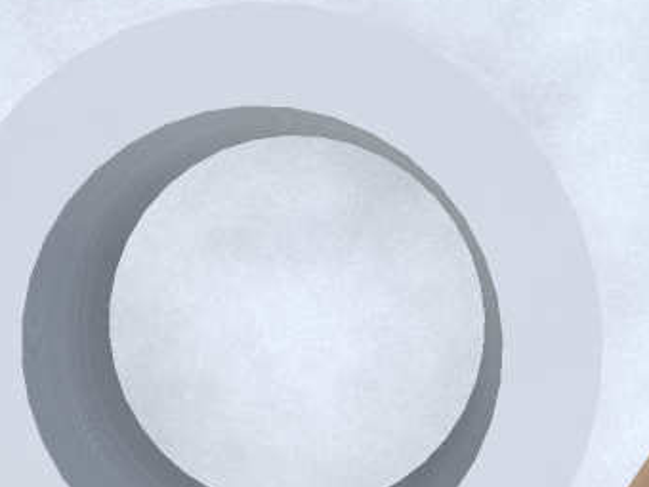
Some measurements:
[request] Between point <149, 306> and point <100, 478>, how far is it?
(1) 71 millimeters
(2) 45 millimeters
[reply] 2
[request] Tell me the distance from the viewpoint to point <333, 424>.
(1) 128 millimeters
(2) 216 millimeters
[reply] 2
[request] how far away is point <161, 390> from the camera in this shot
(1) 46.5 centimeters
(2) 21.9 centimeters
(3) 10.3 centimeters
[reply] 2
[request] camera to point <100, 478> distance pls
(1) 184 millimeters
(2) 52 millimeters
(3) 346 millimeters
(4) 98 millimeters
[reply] 1
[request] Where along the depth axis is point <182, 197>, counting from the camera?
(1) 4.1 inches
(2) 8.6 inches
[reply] 2
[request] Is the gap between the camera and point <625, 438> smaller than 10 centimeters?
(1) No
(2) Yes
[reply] 1
